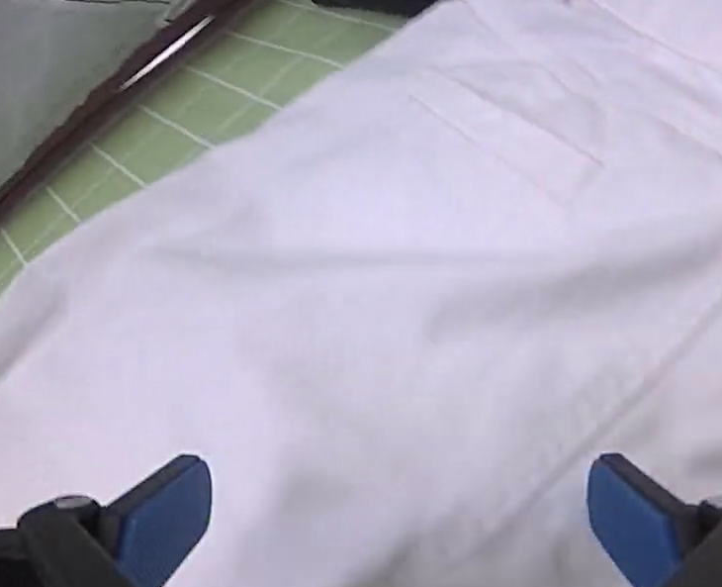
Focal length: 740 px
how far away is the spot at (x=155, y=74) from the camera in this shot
about 0.450 m
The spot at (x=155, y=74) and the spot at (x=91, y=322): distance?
about 0.239 m
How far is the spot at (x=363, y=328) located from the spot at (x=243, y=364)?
about 0.040 m
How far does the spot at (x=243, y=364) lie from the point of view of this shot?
about 0.229 m
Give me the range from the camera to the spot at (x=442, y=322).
about 0.210 m
